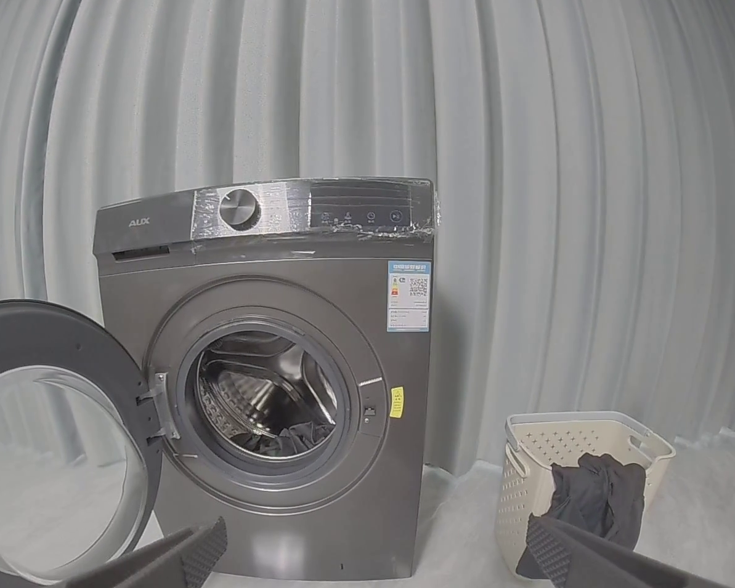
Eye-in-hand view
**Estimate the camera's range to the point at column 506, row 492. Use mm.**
It's about 645 mm away.

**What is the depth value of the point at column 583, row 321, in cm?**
I'd say 93.6 cm.

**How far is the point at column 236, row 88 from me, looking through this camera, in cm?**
Approximately 94.4 cm.

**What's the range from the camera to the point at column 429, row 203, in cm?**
The point at column 429, row 203 sits about 49.2 cm away.

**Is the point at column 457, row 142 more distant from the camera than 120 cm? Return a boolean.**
false

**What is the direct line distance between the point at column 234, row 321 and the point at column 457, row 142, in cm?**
I get 81.4 cm.

